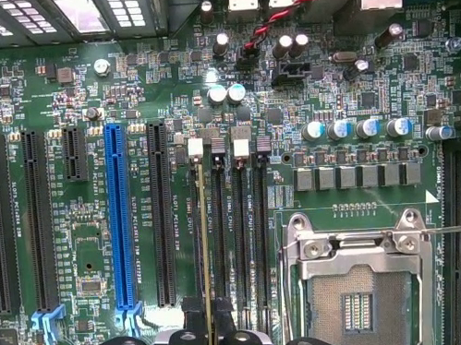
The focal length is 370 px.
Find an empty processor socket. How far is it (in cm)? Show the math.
Location: (357, 294)
Edge pixels: (289, 297), (433, 293)
Size in the image = √((433 − 289)² + (297 − 293)²) = 144 px
Real size ≈ 7.1 cm
Distance from the camera = focal length × real size ÷ size in the image = 370 × 7.1 ÷ 144 = 18.2 cm
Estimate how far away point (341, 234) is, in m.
0.178
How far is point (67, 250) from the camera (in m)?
0.184
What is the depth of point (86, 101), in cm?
17.8
